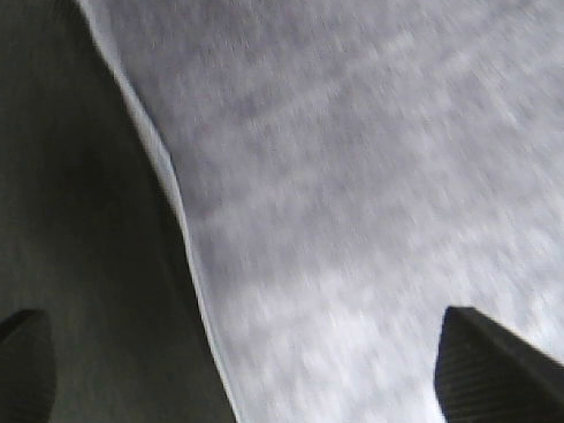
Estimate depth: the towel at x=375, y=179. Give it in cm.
24.4
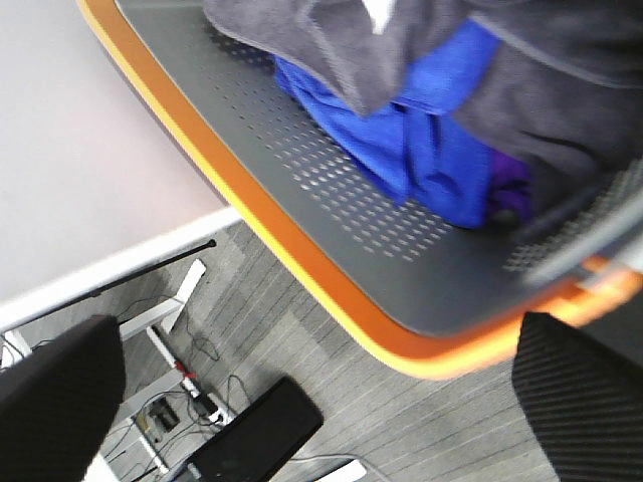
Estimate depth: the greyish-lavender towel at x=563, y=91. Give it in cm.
30.3
